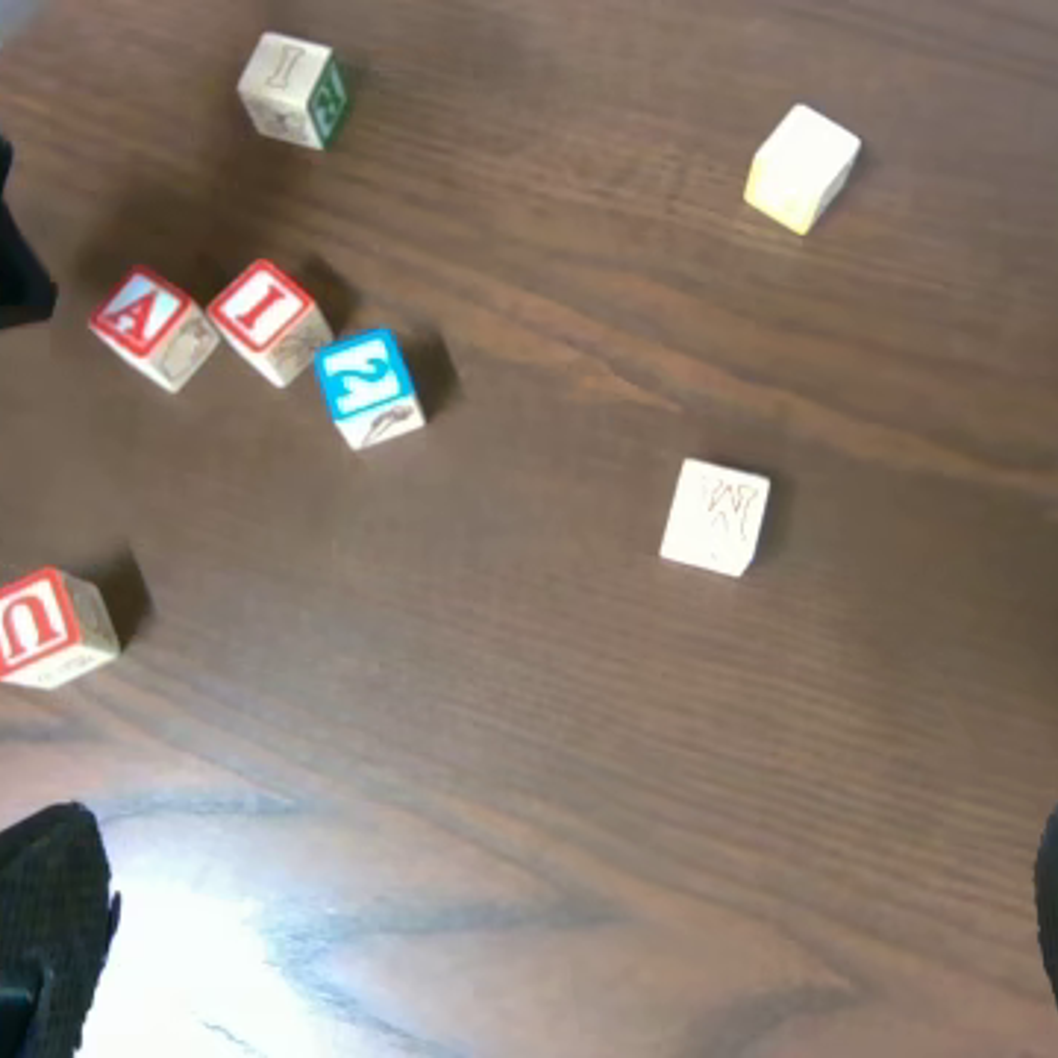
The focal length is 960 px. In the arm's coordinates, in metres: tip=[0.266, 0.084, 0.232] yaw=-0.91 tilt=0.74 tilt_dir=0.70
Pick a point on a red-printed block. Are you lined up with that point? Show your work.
Red-printed block: at (42, 618)
Where the gripper would land if lowered vertically: (583, 842)
Error right in the image ≈ -0.182 m
Error up in the image ≈ 0.071 m
Image right, in the arm's axes = (cos(yaw), sin(yaw)) = (cos(-0.91), sin(-0.91)) = (0.614, -0.790)
Image up, in the arm's axes = (-sin(yaw), cos(yaw)) = (0.790, 0.614)
Move = error right * image right + error up * image up = -0.182 * (0.614, -0.790) + 0.071 * (0.790, 0.614) = (-0.056, 0.187) m
Goal = tip + move = (0.266, 0.084) + (-0.056, 0.187) = (0.210, 0.271) m
Length of the move = sqrt((-0.056)^2 + 0.187^2) = 0.195 m
Lined up (within 0.02 m)? 0.195 >= 0.02, so no
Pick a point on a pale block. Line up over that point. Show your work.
Pale block: at (715, 527)
Where the gripper would land if lowered vertically: (583, 842)
Error right in the image ≈ 0.046 m
Error up in the image ≈ 0.103 m
Image right, in the arm's axes = (cos(yaw), sin(yaw)) = (cos(-0.91), sin(-0.91)) = (0.614, -0.790)
Image up, in the arm's axes = (-sin(yaw), cos(yaw)) = (0.790, 0.614)
Move = error right * image right + error up * image up = 0.046 * (0.614, -0.790) + 0.103 * (0.790, 0.614) = (0.110, 0.027) m
Goal = tip + move = (0.266, 0.084) + (0.110, 0.027) = (0.376, 0.111) m
Length of the move = sqrt(0.110^2 + 0.027^2) = 0.113 m
Already lined up (within 0.02 m)? 0.113 >= 0.02, so no
